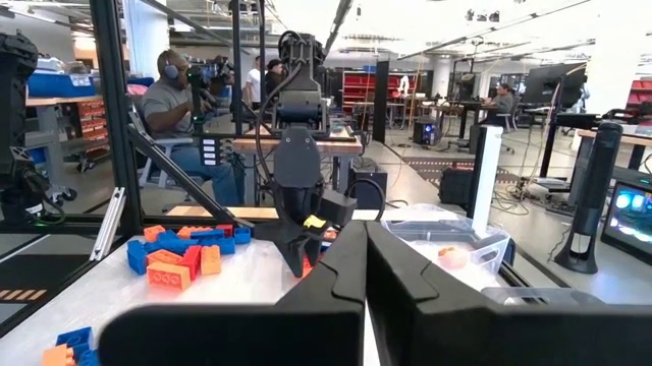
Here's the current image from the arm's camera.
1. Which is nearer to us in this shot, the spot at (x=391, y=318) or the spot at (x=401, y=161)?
spot at (x=391, y=318)
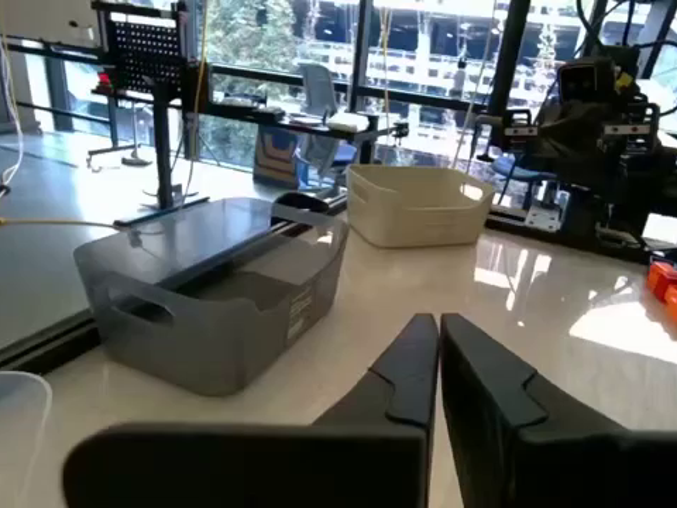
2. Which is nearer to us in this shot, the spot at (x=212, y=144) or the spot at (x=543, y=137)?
spot at (x=543, y=137)
